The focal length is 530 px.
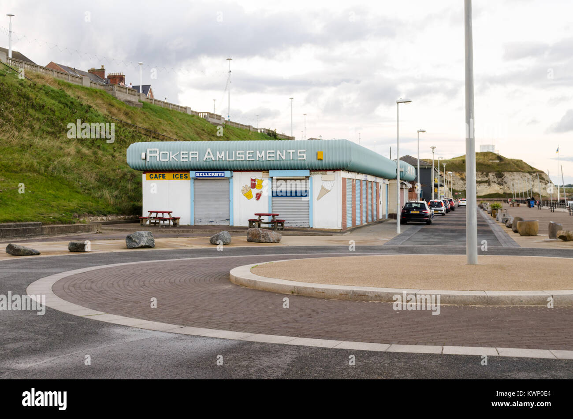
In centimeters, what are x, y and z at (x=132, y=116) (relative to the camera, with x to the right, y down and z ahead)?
(-1724, -1038, 5928)

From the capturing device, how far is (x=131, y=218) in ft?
114

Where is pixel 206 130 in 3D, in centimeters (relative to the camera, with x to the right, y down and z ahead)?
(-1117, -1102, 7419)

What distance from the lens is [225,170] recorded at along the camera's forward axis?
3209 cm

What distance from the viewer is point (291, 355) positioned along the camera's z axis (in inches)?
227

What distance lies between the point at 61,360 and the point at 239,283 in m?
5.64

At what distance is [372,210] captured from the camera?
134ft

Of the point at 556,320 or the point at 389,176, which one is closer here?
the point at 556,320

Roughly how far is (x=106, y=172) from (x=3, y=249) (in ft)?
65.6

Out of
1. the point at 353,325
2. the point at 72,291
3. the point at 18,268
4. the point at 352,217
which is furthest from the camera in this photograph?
the point at 352,217

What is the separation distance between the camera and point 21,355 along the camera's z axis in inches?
227

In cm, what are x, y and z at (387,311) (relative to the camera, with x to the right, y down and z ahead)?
(156, 158, 819)

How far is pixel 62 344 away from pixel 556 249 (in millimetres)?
18029

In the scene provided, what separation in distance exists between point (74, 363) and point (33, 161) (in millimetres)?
31887

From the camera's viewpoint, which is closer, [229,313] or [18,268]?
[229,313]

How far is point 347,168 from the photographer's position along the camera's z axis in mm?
31109

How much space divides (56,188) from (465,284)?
29.0 metres

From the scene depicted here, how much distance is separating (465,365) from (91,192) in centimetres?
3304

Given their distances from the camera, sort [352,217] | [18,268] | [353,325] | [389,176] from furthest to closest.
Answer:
[389,176] > [352,217] > [18,268] > [353,325]

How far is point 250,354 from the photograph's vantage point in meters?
5.82

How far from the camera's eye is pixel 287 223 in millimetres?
31188

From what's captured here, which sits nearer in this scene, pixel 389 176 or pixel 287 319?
pixel 287 319

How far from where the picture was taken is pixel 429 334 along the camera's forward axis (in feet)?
22.1
